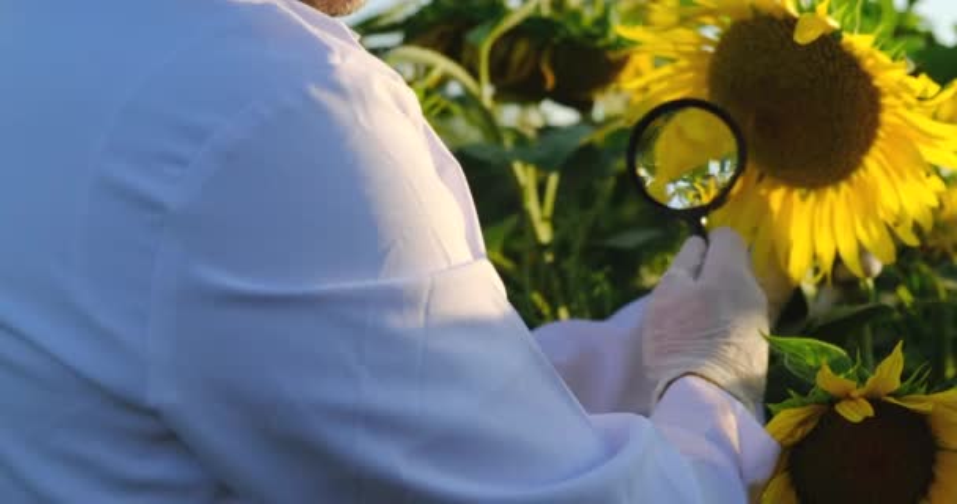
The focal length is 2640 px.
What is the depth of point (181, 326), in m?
1.47
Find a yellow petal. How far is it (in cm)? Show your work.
Pixel: (847, 232)
Opposite edges: (839, 186), (857, 276)
Size in pixels = √((857 - 839)² + (276 - 186)²) = 92 px
Physical size ≈ 7.3 cm
Depth = focal length · physical size / size in pixels = 2640 · 7.3 / 92 = 209.5 cm
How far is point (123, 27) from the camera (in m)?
1.52
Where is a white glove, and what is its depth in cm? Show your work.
Pixel: (709, 320)
Opposite edges: (701, 238), (716, 385)
Size in pixels = √((716 - 701)² + (385 - 238)²) = 148 px
Physical size ≈ 10.7 cm
Depth = focal length · physical size / size in pixels = 2640 · 10.7 / 148 = 190.9 cm
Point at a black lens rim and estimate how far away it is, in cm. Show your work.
Pixel: (672, 109)
Opposite edges: (665, 103), (710, 211)
Size in pixels = √((710 - 665)² + (211 - 103)²) = 117 px
Physical size ≈ 8.9 cm
Depth = focal length · physical size / size in pixels = 2640 · 8.9 / 117 = 200.8 cm
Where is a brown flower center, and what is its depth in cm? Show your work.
Pixel: (795, 101)
Opposite edges: (726, 32), (860, 164)
Size in pixels = √((860 - 726)² + (164 - 32)²) = 188 px
Physical size ≈ 14.9 cm
Depth = focal length · physical size / size in pixels = 2640 · 14.9 / 188 = 209.2 cm
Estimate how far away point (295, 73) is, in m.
1.48
